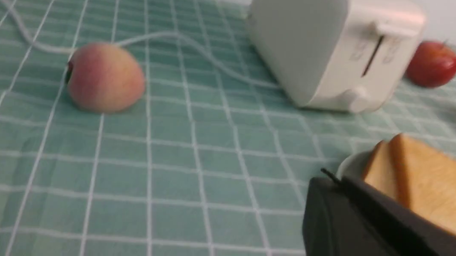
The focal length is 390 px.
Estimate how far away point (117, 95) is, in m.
0.371
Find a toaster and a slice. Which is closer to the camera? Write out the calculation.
Toaster: at (334, 26), depth ≈ 42.0 cm
Slice: at (380, 177), depth ≈ 37.1 cm
Depths: 37.1 < 42.0
Closer to the camera: slice
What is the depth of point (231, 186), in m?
0.354
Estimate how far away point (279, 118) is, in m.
0.468
